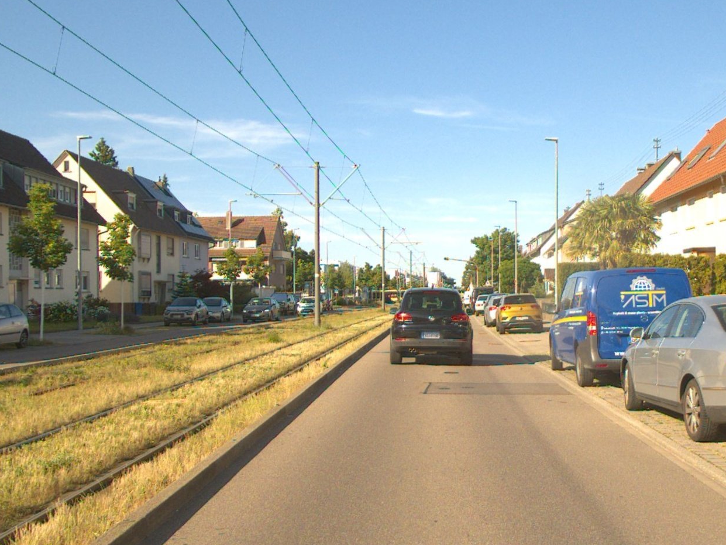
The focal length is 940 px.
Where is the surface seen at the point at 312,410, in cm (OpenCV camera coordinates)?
(-66, 173, 1244)

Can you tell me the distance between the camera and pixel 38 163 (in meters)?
64.0

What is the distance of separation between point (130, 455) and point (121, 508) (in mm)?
2560

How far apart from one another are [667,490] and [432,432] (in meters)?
3.59

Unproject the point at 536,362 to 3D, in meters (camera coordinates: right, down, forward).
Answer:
(3.97, 1.95, 21.33)

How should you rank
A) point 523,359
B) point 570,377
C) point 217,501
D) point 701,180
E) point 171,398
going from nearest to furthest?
point 217,501, point 171,398, point 570,377, point 523,359, point 701,180

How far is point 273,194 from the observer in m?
43.2

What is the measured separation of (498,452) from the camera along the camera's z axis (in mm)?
9076

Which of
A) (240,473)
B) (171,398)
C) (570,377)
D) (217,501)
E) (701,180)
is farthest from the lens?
(701,180)

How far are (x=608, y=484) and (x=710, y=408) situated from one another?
2358mm

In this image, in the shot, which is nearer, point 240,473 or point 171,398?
point 240,473

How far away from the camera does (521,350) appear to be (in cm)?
2621

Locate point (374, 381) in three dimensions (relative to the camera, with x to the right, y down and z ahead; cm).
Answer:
(21, 183, 1665)

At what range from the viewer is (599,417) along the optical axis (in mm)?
11662

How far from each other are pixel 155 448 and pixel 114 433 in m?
0.74

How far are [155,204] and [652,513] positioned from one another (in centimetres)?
7708

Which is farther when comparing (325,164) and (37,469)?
(325,164)

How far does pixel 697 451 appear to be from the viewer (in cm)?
882

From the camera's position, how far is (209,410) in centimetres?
1246

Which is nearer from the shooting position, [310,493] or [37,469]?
[310,493]

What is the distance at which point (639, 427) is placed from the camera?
1081 centimetres

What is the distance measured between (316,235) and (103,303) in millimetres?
22224

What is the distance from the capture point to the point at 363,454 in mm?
9105
